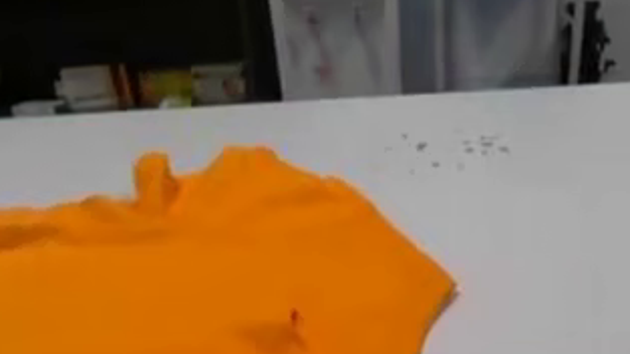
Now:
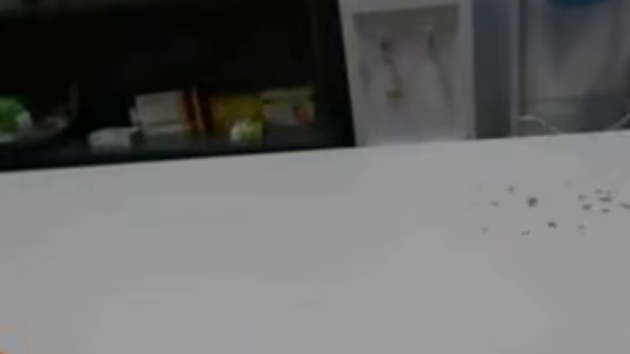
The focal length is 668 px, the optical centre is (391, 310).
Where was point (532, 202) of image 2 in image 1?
[424, 148]
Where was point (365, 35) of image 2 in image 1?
[292, 10]
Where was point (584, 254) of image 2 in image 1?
[464, 189]
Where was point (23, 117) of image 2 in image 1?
out of view
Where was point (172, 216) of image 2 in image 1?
[83, 162]
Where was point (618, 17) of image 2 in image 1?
[540, 0]
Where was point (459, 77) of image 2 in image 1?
[386, 54]
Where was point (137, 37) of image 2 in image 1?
[61, 8]
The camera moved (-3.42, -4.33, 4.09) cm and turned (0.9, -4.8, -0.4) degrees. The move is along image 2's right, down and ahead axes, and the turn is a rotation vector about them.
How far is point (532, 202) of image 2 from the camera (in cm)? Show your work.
In image 1: (424, 148)
Lens distortion: small
With the camera's turn undone = (424, 148) rotated by (-0.9, 4.8, 0.4) degrees = (481, 158)
Parallax in x = 481 − 532 = -51 px
Pixels from centre = 481 − 391 = 90 px
Depth = (focal length × move right − pixels from centre × move ahead) ÷ parallax = (668 × (-3.42) − 90 × 4.09) ÷ (-51) = (-2284.56 − 368.1) ÷ (-51) = -2652.66 ÷ (-51) = 52.0 cm
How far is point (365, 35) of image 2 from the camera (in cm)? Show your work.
In image 1: (292, 10)
Lens distortion: small
With the camera's turn undone = (292, 10) rotated by (-0.9, 4.8, 0.4) degrees = (351, 25)
Parallax in x = 351 − 365 = -14 px
Pixels from centre = 351 − 391 = -40 px
Depth = (focal length × move right − pixels from centre × move ahead) ÷ parallax = (668 × (-3.42) − (-40) × 4.09) ÷ (-14) = (-2284.56 − (-163.6)) ÷ (-14) = -2120.96 ÷ (-14) = 151.5 cm
